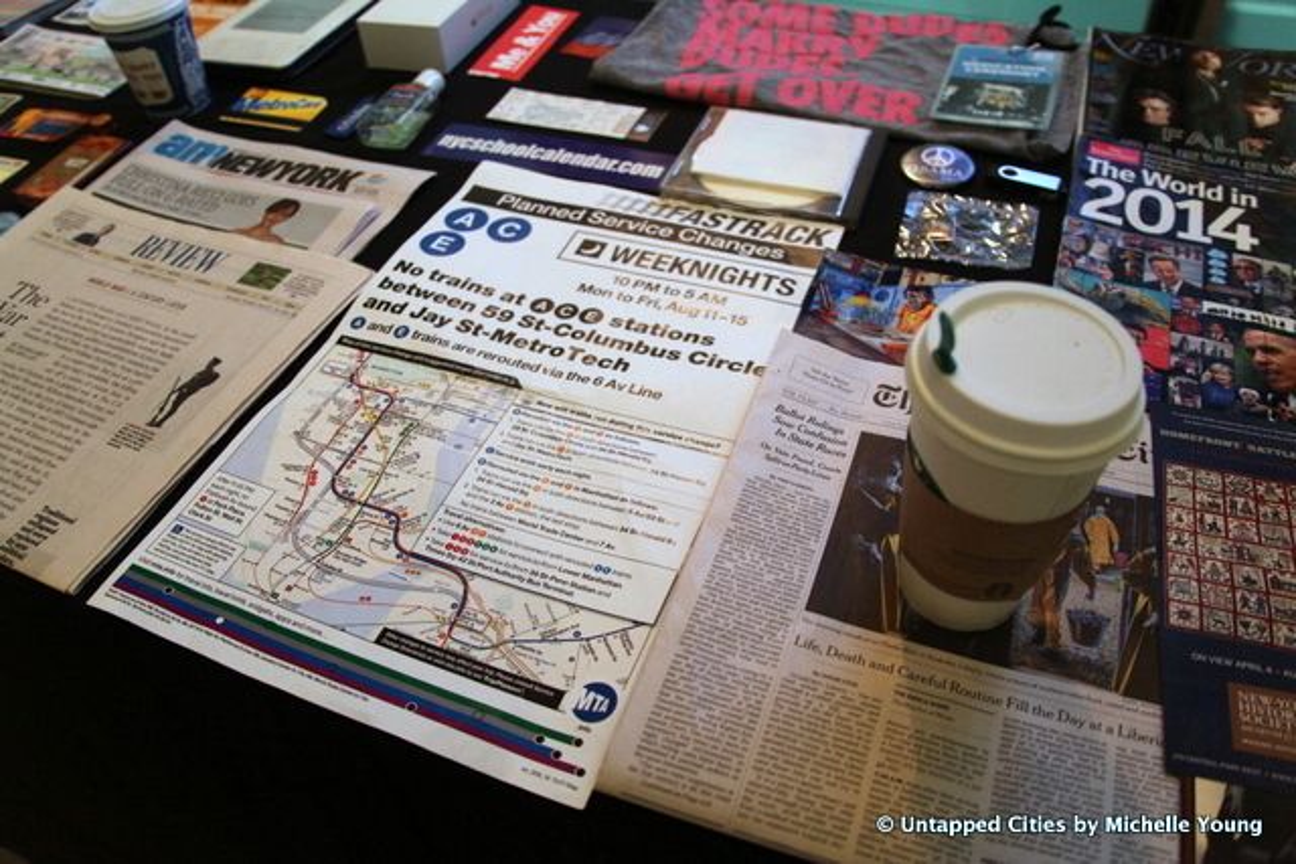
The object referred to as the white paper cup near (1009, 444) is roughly 14 centimetres long.
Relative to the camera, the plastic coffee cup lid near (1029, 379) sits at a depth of 41 centimetres.
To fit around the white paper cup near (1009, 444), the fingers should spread 8 centimetres.
